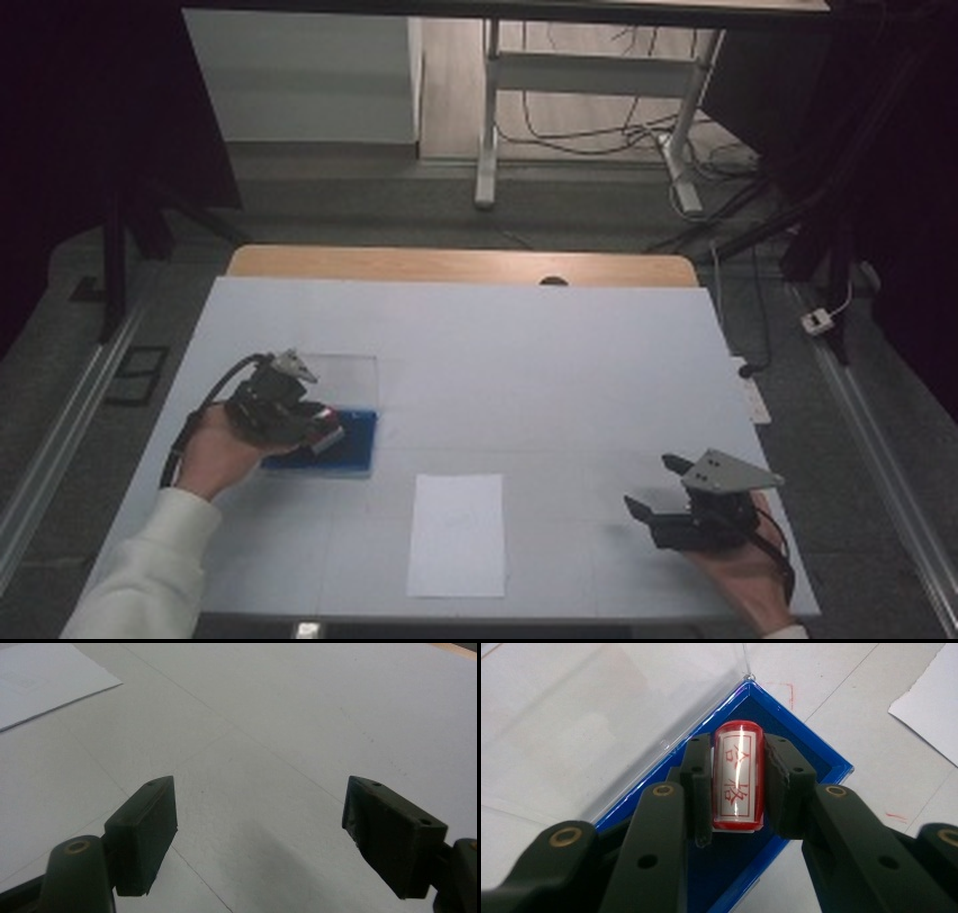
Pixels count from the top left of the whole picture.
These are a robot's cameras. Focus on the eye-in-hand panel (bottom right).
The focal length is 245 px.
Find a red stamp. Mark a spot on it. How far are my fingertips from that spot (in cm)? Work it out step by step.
Where the fingertips would meet: pixel (730, 767), depth ≈ 10.8 cm
Red stamp: pixel (737, 778), depth ≈ 10.0 cm
Ahead = object depth - fingertip depth = 10.0 - 10.8 = -0.8 cm
Right of the fingertips ≈ 0.3 cm
Down from the fingertips ≈ 0.5 cm
Straight-line distance = √(ahead² + right² + down²) = √((-0.8)² + 0.3² + 0.5²) = 1.0 cm
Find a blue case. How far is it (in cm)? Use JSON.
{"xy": [824, 763], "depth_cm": 14.3}
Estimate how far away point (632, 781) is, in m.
0.152
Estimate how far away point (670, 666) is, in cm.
16.8
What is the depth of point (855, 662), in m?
0.173
